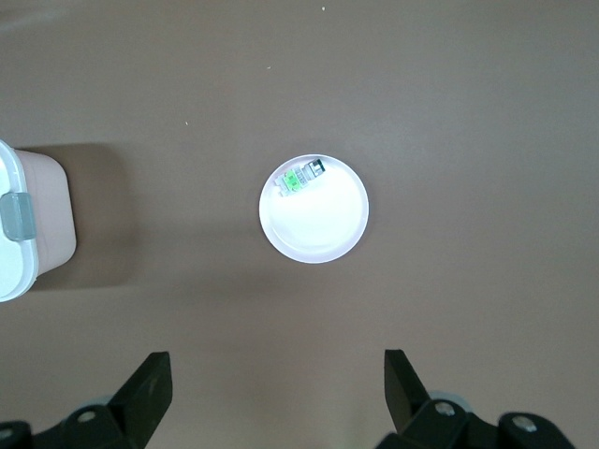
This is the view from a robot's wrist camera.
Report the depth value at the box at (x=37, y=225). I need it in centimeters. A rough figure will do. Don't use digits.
Fifty-three centimetres.
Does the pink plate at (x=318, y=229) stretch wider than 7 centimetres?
Yes.
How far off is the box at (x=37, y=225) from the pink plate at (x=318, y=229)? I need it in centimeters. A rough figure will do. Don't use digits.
Forty-three centimetres.
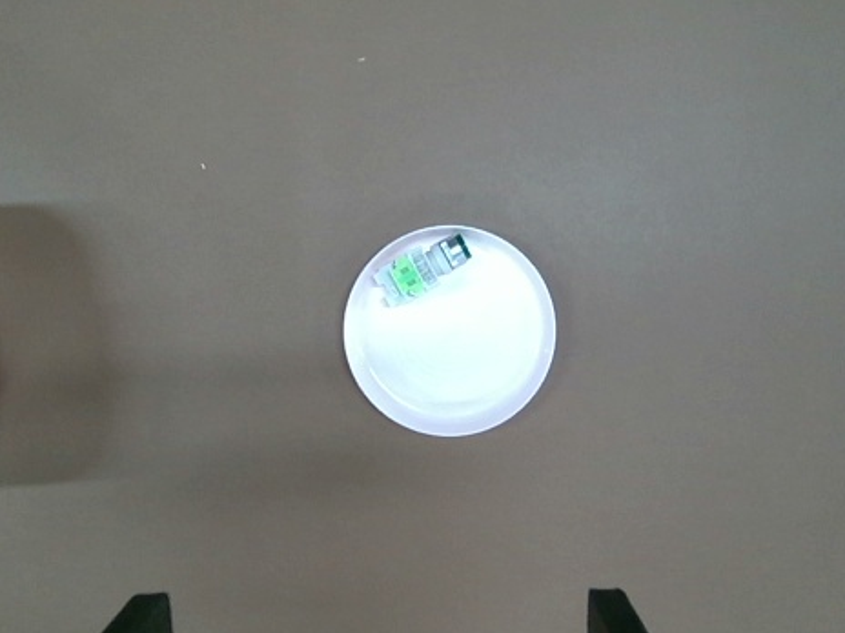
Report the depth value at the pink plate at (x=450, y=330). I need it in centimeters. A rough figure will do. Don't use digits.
Sixty-three centimetres.
